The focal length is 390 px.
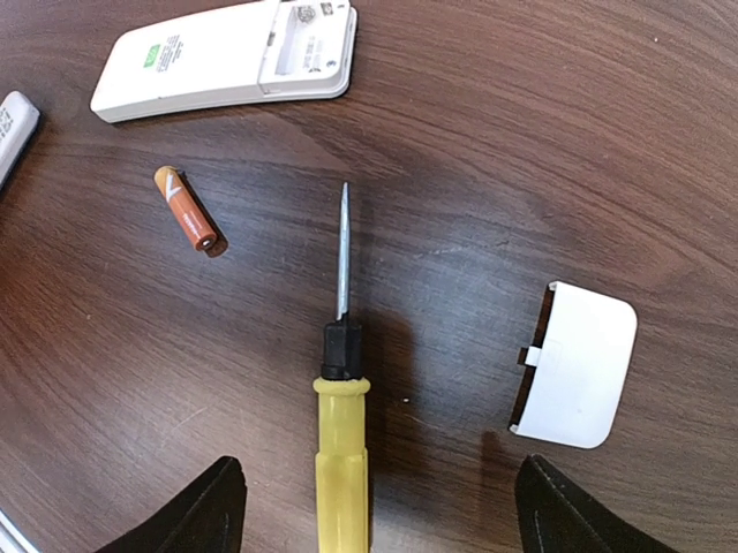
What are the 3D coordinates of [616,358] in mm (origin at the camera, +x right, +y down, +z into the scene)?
(85, 30, 118)

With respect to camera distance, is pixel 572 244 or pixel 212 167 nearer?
pixel 572 244

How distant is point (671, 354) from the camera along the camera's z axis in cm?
12.4

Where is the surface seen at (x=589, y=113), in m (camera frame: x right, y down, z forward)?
(0.094, -0.070, 0.143)

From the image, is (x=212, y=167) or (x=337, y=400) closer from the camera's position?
(x=337, y=400)

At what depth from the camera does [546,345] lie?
0.121m

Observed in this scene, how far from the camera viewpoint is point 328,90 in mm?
149

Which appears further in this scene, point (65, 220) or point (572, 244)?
point (65, 220)

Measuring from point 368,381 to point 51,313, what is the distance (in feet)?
0.560

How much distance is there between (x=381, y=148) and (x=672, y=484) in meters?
0.189

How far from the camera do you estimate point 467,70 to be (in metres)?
0.151

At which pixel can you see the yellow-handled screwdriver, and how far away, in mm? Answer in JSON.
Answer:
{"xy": [341, 439], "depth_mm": 118}

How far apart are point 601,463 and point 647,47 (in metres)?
0.201

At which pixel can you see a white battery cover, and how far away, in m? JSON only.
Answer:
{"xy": [577, 366], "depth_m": 0.119}

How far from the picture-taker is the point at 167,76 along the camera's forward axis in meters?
0.149

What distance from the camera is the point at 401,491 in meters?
0.128

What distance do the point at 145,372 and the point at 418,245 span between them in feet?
0.412

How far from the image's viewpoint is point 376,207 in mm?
145

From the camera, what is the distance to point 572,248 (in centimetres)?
13.5
